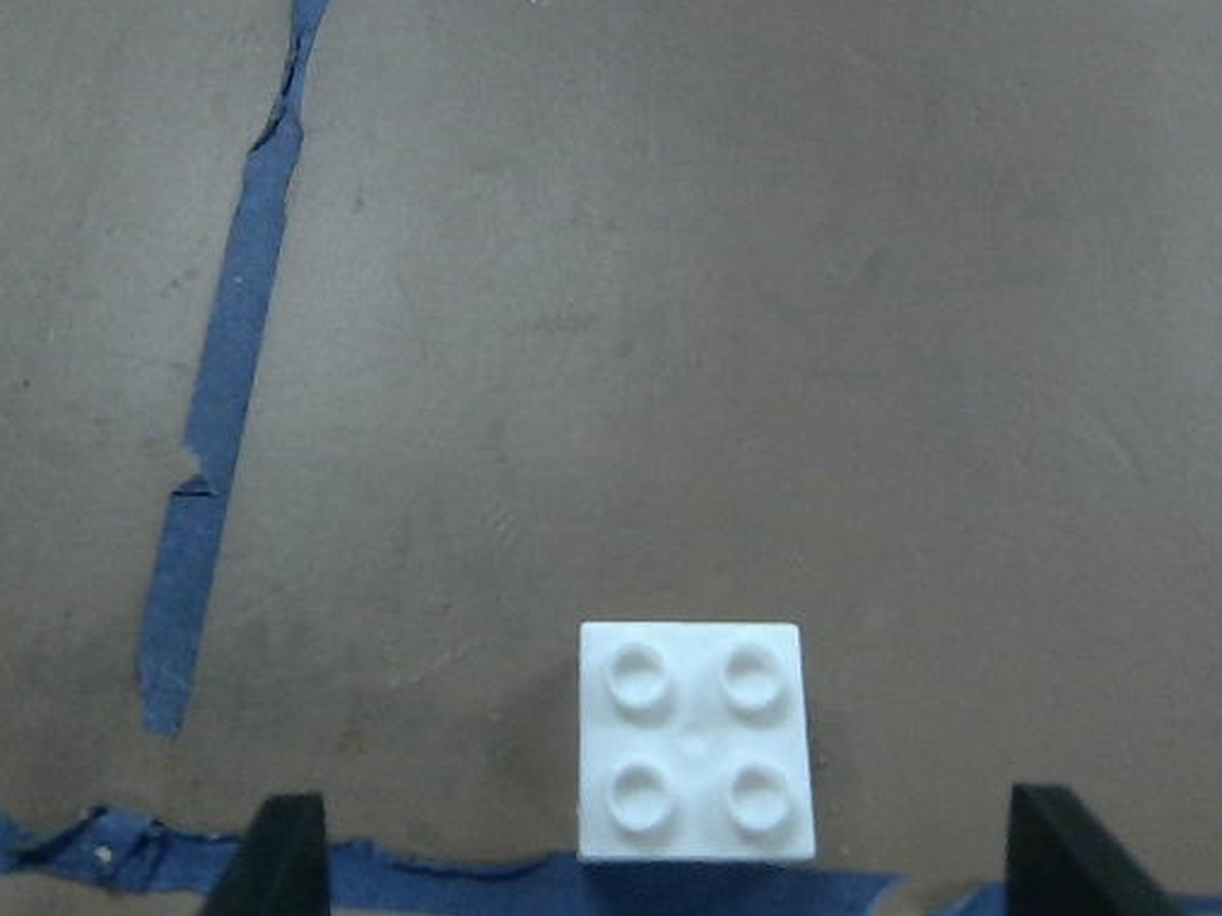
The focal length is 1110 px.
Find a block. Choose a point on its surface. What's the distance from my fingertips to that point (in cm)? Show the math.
Where the fingertips would meet: at (663, 825), depth ≈ 16.0 cm
Block: at (695, 741), depth ≈ 15.4 cm
Forward = object depth - fingertip depth = 15.4 - 16.0 = -0.6 cm
Right of the fingertips ≈ 0.4 cm
Down from the fingertips ≈ -1.4 cm
Straight-line distance = sqrt(forward^2 + right^2 + down^2) = sqrt((-0.6)^2 + 0.4^2 + (-1.4)^2) = 1.6 cm
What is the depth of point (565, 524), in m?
0.187
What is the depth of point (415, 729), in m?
0.173
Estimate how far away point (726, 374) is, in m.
0.198
